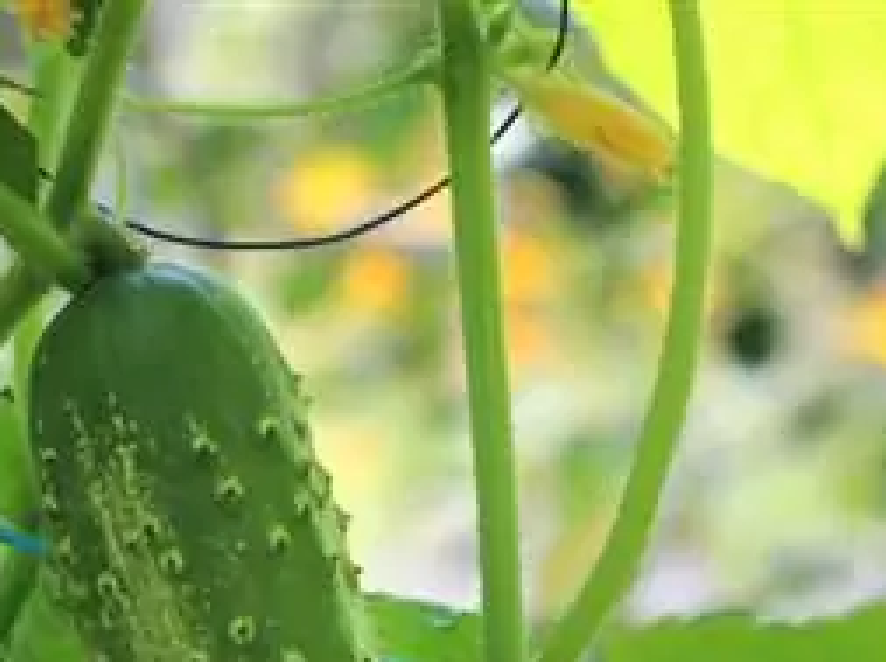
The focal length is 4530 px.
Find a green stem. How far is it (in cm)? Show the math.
Pixel: (302, 103)
Opposite edges: (131, 106), (432, 78)
Span in the image = sqrt((432 - 131)^2 + (106 - 78)^2) = 302 px
Actual span: about 4.4 cm
Distance from the camera = focal length * actual span / span in the image = 4530 * 4.4 / 302 = 66.0 cm
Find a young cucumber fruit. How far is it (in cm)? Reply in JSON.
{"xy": [225, 621], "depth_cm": 63.9}
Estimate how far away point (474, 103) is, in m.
0.65
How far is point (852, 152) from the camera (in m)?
0.73
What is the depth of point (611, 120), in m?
0.67
